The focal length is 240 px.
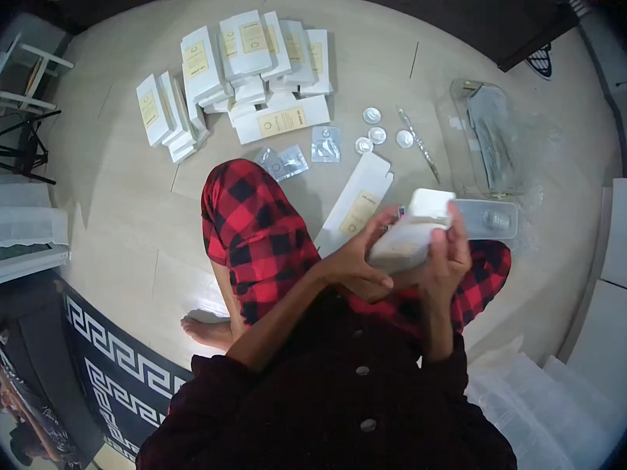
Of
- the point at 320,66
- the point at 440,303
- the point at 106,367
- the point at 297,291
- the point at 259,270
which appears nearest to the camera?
the point at 440,303

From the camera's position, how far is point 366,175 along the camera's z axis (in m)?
0.48

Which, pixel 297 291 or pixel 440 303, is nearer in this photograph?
pixel 440 303

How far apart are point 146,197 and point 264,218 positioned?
0.37 metres

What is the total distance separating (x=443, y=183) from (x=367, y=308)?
32.4 cm

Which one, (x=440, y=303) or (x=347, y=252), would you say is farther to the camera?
(x=347, y=252)

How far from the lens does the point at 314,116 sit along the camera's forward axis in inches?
17.98

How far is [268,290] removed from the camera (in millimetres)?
384

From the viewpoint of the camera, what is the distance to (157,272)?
0.52m

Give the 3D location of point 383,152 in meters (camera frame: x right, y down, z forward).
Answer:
(0.150, -0.176, 0.476)

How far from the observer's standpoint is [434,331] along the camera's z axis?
0.29 metres

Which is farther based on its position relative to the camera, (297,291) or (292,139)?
(292,139)

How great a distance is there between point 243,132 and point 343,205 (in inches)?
10.39

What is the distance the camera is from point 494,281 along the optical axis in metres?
0.38

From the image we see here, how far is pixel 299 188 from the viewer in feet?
1.64

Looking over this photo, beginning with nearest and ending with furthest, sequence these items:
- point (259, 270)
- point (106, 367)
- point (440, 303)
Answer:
point (440, 303)
point (259, 270)
point (106, 367)

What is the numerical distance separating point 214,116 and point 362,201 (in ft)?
1.28

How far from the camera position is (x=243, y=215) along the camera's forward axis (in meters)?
0.38

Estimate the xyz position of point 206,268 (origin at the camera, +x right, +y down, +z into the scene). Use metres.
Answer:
(-0.247, 0.077, 0.515)

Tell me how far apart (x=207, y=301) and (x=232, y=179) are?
303 millimetres

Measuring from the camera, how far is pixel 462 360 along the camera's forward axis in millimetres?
304

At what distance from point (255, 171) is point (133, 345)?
0.67 meters

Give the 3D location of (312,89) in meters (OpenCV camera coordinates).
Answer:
(0.000, -0.305, 0.438)
